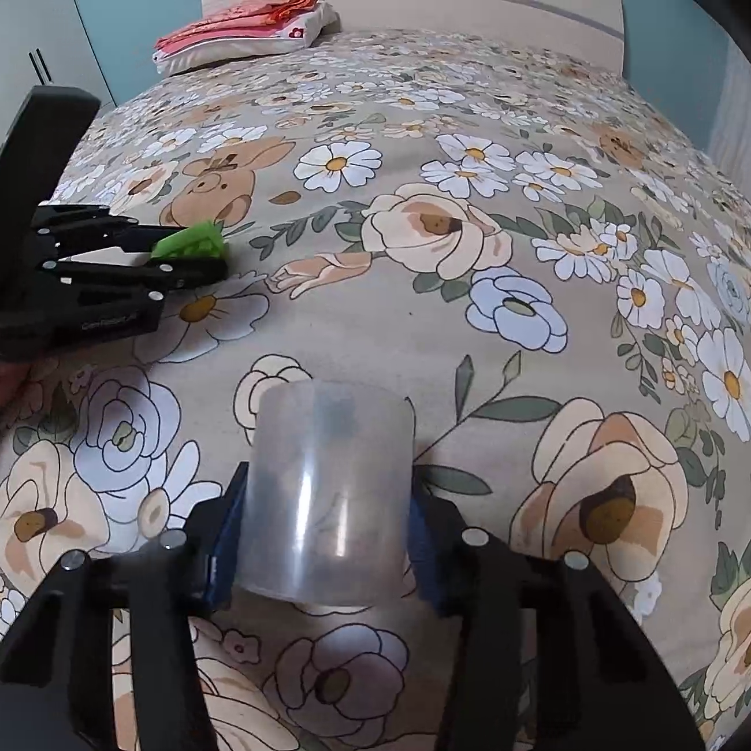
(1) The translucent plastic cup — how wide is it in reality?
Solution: 4.5 centimetres wide.
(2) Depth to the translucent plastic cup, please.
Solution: Around 8.2 centimetres.
